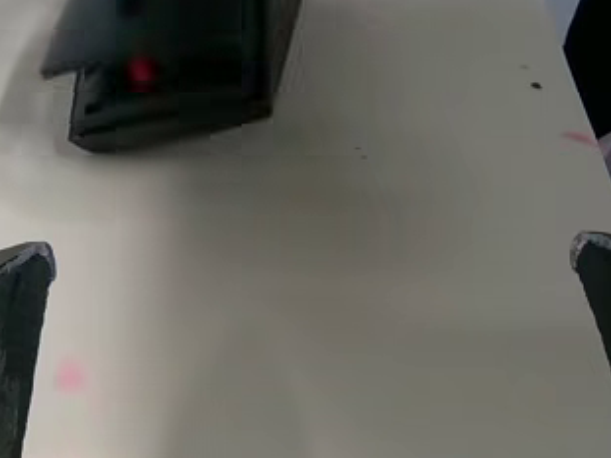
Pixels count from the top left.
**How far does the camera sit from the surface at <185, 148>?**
0.210 m from the camera.

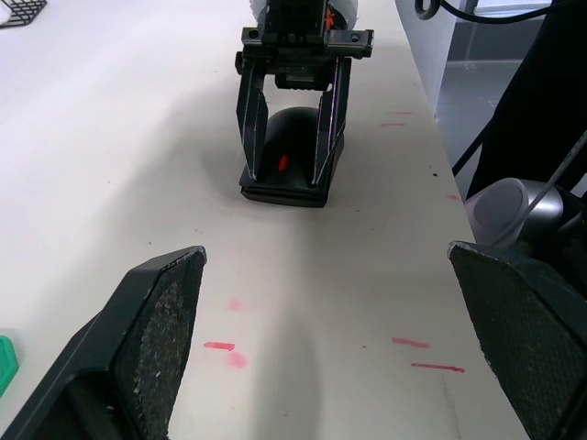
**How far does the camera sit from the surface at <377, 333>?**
0.171 m from the camera.

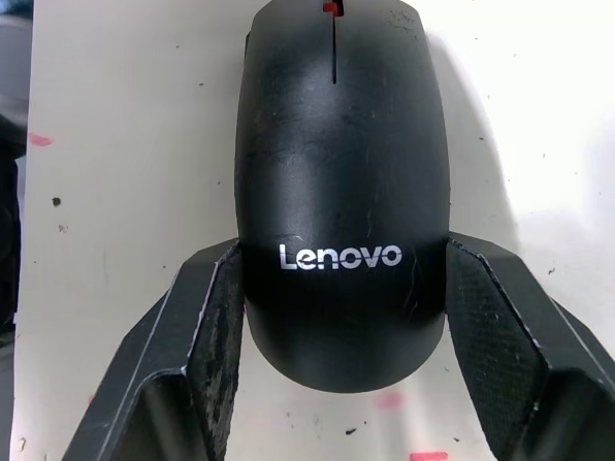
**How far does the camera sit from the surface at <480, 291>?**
0.075 m from the camera.

